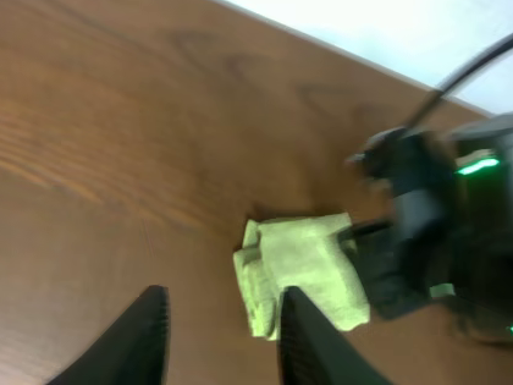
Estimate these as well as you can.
The forward offset of the light green cloth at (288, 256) from the gripper's fingertips along the approach axis is 30.0cm.
Measured left/right from the fingertips, the light green cloth sits 8.1cm right.
